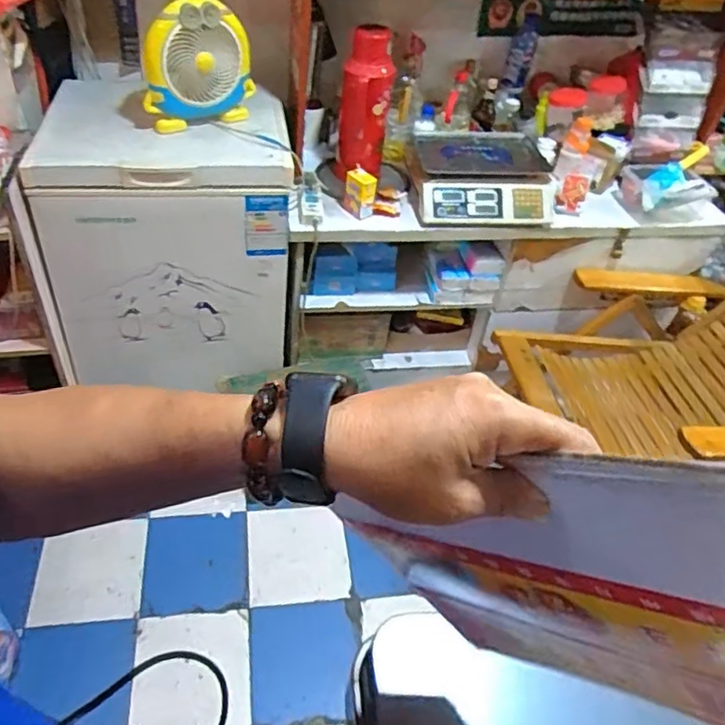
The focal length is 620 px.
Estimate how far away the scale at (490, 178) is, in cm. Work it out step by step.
Opposite edges: (411, 178), (552, 178)
Physical size ≈ 37.4 cm
Size in the image = 552 - 411 = 141 px
Depth = focal length · physical size / size in the image = 620 · 37.4 / 141 = 164.5 cm
